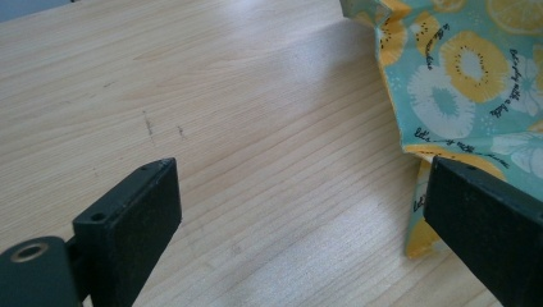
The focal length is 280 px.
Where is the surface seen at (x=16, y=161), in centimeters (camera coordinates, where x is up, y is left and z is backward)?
(-0.6, 18.9, -20.4)

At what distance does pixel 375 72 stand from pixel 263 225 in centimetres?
16.0

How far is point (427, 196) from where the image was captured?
0.09 metres

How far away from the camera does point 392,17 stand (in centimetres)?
15.2

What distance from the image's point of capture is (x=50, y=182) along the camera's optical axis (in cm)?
19.1

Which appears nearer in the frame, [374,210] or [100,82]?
[374,210]

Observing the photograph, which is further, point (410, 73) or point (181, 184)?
point (181, 184)

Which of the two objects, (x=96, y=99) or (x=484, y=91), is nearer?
(x=484, y=91)

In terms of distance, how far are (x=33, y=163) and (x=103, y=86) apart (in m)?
0.09

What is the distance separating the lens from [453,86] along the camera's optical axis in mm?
157

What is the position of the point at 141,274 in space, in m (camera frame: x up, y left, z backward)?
(-0.032, 0.034, -0.072)

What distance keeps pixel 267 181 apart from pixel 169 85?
5.25 inches

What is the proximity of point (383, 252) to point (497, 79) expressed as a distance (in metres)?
0.12

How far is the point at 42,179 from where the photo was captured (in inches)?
7.59

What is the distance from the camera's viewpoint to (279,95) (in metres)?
0.22

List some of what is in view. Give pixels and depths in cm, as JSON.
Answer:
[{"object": "fruit", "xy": [486, 83], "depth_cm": 16.0}]

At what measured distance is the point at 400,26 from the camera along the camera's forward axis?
154 mm

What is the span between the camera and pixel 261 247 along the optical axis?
15.2 centimetres
